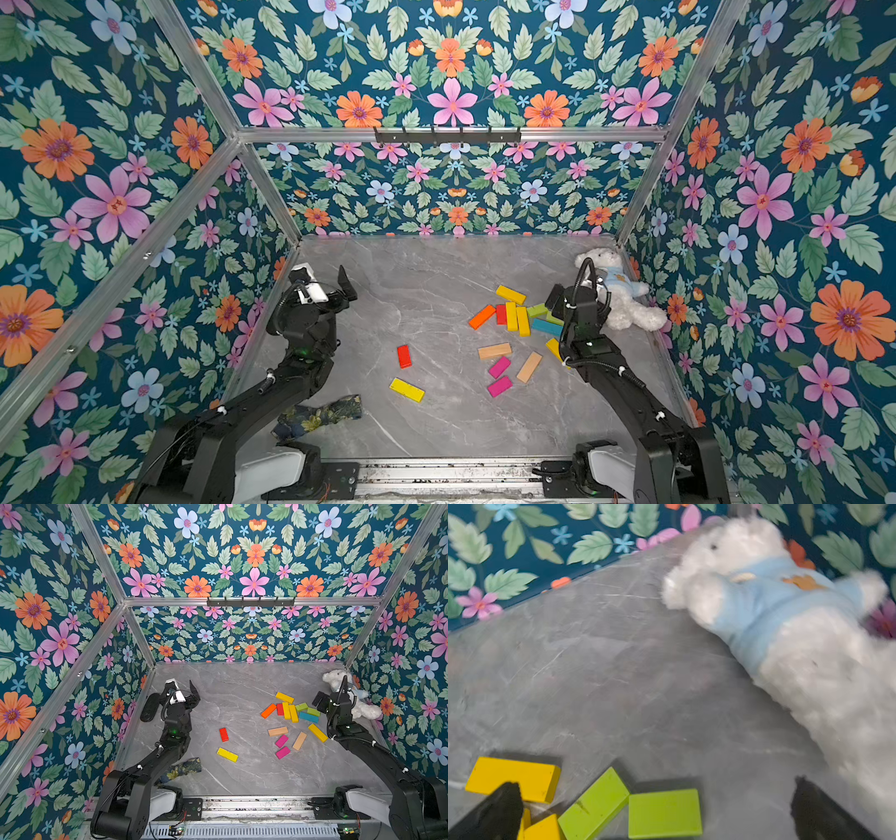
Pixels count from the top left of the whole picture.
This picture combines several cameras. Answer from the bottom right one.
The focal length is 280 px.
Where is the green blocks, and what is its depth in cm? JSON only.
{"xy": [663, 813], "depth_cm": 23.4}
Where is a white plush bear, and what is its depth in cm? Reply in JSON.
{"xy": [821, 654], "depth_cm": 19.0}
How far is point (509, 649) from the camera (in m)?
0.411
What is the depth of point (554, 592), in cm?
47.0
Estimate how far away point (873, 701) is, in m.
0.168
